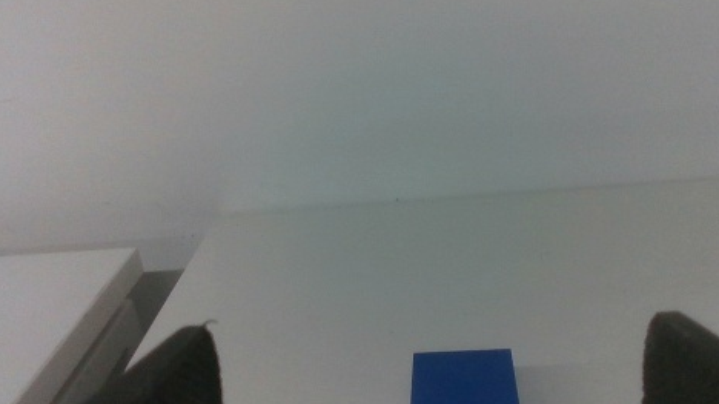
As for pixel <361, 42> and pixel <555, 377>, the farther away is pixel <361, 42>.
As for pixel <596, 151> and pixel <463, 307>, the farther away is pixel <596, 151>.
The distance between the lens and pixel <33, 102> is 638 mm.
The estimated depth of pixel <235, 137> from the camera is 635 mm.
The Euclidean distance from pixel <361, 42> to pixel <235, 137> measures 145 mm.
